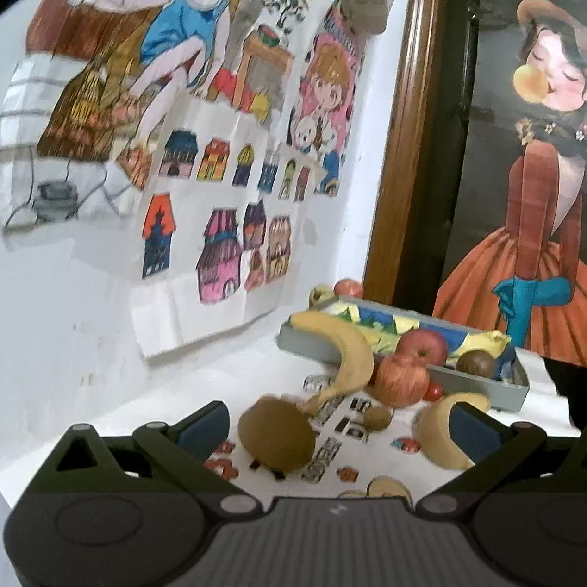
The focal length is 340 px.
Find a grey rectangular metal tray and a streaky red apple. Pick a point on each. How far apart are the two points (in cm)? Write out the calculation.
Grey rectangular metal tray: pixel (504, 396), depth ≈ 39.3 cm
Streaky red apple: pixel (424, 343), depth ≈ 42.8 cm
Difference across the image ≈ 12.1 cm
Depth difference = 42.8 − 39.3 = 3.5 cm
Straight-line distance = √(difference across the image² + depth difference²) = √(12.1² + 3.5²) = 12.6 cm
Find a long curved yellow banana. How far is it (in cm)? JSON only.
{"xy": [358, 360], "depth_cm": 38.6}
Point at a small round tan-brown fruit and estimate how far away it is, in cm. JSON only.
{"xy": [278, 435], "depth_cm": 24.7}
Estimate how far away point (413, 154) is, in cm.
70.2
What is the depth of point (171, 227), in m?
0.299
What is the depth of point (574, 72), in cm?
65.8
